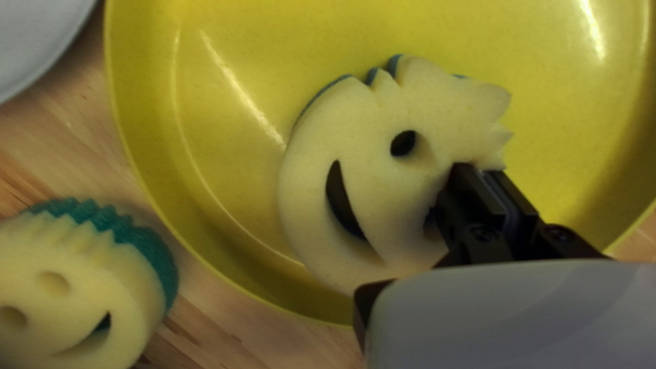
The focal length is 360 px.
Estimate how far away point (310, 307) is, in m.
0.198
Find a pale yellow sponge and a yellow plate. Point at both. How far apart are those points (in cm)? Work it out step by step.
Pale yellow sponge: pixel (386, 130), depth ≈ 14.8 cm
Yellow plate: pixel (222, 64), depth ≈ 16.8 cm
Difference across the image ≈ 8.0 cm
Depth difference = 16.8 − 14.8 = 2.0 cm
Distance = √(difference across the image² + depth difference²) = √(8.0² + 2.0²) = 8.2 cm
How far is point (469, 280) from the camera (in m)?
0.076
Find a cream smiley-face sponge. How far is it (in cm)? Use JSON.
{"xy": [90, 272], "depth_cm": 17.1}
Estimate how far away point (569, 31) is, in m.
0.159
